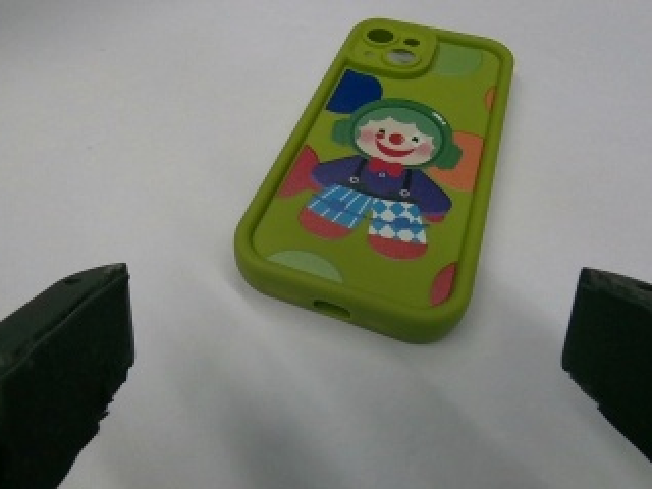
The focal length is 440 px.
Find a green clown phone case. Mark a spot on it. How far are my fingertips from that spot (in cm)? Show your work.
Where the fingertips would meet: pixel (338, 270), depth ≈ 11.2 cm
Green clown phone case: pixel (359, 237), depth ≈ 14.1 cm
Ahead = object depth - fingertip depth = 14.1 - 11.2 = 2.9 cm
Right of the fingertips ≈ 0.9 cm
Down from the fingertips ≈ -0.9 cm
Total distance = √(ahead² + right² + down²) = √(2.9² + 0.9² + (-0.9)²) = 3.2 cm
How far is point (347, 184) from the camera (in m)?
0.15
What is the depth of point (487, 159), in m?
0.16
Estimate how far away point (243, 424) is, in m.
0.12
